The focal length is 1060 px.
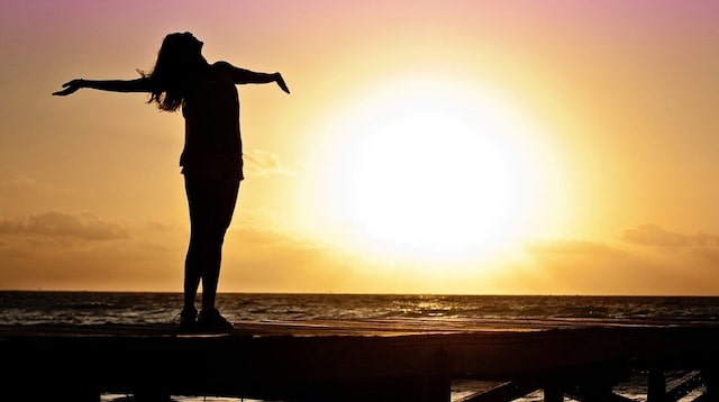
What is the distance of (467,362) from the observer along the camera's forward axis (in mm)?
7891

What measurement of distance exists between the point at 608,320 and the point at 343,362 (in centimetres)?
596

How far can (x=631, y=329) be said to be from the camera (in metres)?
9.80

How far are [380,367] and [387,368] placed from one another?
0.06 m

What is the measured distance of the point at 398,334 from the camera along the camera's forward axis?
7.54 meters

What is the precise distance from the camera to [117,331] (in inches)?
304

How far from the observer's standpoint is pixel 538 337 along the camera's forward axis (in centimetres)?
856

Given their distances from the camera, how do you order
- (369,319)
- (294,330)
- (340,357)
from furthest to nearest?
(369,319)
(294,330)
(340,357)

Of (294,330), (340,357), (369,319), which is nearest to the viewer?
(340,357)

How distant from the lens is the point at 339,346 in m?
6.98

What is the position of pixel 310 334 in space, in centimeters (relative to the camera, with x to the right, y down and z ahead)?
(-35, 95, 760)

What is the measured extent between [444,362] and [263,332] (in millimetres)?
1319

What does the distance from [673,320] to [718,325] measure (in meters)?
1.54

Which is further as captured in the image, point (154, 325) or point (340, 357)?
point (154, 325)

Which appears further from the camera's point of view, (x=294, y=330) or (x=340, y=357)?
(x=294, y=330)

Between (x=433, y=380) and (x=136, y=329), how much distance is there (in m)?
2.34

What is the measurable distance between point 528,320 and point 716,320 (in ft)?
7.21

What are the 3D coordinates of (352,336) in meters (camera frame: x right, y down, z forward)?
(-0.05, 0.90, 7.04)

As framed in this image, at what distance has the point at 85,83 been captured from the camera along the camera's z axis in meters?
7.36

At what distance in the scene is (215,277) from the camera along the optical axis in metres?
7.92

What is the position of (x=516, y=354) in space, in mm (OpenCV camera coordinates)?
(1240, 1213, 8391)

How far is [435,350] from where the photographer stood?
7586 mm

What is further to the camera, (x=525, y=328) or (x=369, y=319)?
(x=369, y=319)
